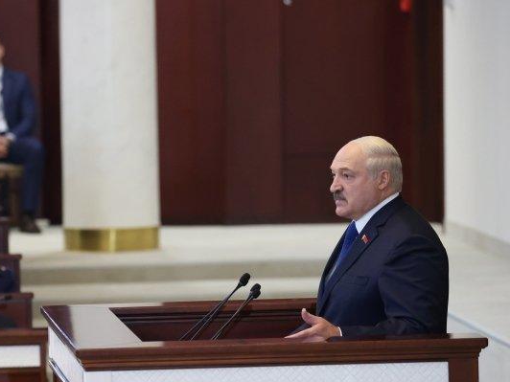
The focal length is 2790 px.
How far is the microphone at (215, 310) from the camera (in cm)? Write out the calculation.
Edge pixels: (250, 274), (185, 339)
Actual size parallel to the image plane ≈ 21.8 cm
Apparent size = sqrt((250 - 185)^2 + (339 - 274)^2) = 92 px
Distance = focal length * actual size / apparent size = 2790 * 21.8 / 92 = 661.1 cm
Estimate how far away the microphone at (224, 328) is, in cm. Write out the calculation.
Edge pixels: (260, 284), (216, 339)
Actual size parallel to the image plane ≈ 16.5 cm
Apparent size = sqrt((260 - 216)^2 + (339 - 284)^2) = 70 px
Distance = focal length * actual size / apparent size = 2790 * 16.5 / 70 = 657.6 cm
